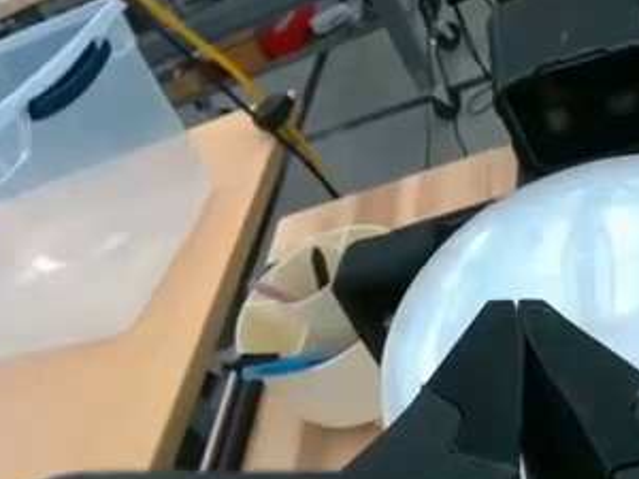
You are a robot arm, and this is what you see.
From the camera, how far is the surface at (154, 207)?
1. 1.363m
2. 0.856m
2
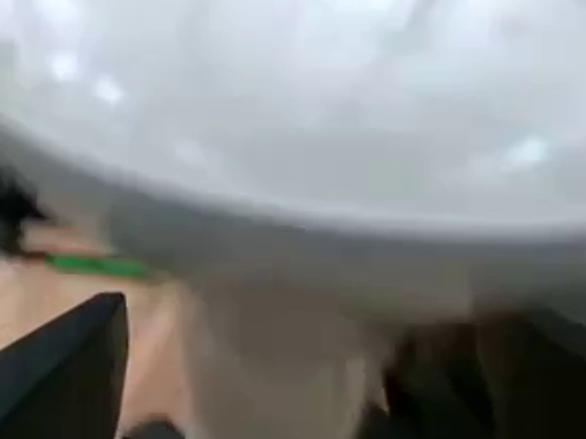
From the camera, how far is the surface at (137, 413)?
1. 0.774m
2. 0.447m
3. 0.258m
2
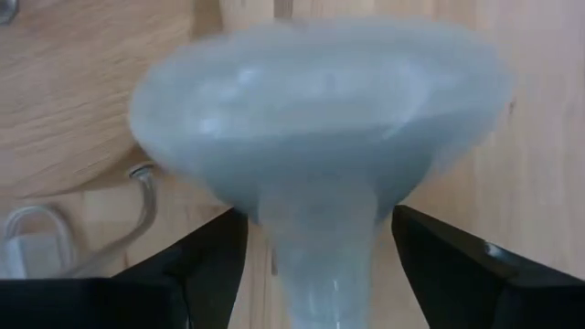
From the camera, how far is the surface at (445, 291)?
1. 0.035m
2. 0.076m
2
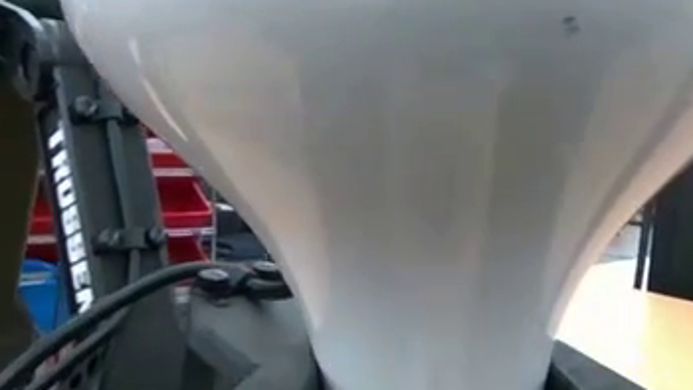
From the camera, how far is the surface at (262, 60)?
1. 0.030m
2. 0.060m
2
